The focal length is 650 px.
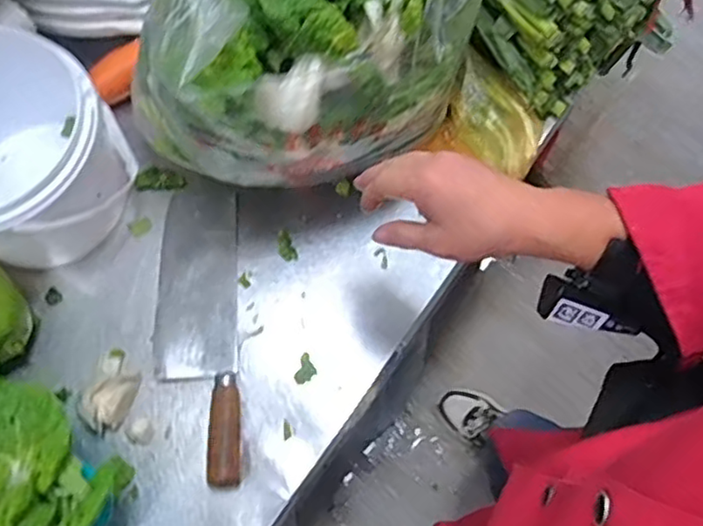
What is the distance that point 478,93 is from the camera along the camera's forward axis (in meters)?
0.707

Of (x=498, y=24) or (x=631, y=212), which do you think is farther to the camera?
(x=498, y=24)

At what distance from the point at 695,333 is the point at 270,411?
1.297 feet

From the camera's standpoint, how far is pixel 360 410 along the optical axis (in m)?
0.667

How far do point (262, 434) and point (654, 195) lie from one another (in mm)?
415

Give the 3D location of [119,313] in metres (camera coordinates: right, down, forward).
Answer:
(-0.241, 0.053, 0.681)

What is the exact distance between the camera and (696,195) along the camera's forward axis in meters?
0.404

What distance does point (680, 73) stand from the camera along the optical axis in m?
1.806

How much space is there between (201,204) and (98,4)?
242mm

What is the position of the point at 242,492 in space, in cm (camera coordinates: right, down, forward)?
(-10.4, 21.8, 61.9)

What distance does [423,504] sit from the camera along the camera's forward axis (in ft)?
4.541

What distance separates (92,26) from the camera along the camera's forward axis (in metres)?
0.709

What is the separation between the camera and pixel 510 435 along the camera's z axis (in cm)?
57.7

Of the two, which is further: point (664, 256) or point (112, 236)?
point (112, 236)

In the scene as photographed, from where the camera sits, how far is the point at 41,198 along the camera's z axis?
22.44 inches

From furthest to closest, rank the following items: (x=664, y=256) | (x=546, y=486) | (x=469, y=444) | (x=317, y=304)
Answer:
(x=469, y=444) > (x=317, y=304) > (x=664, y=256) > (x=546, y=486)

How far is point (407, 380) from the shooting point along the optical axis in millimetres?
1459

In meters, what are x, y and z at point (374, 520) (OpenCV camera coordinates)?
(0.049, 0.543, 1.374)

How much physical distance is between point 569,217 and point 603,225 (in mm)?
21

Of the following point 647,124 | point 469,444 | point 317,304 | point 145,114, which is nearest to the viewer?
point 145,114

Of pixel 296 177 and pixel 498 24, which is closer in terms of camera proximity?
pixel 296 177

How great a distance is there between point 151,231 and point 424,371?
89.4 centimetres

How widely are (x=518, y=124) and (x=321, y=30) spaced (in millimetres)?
286
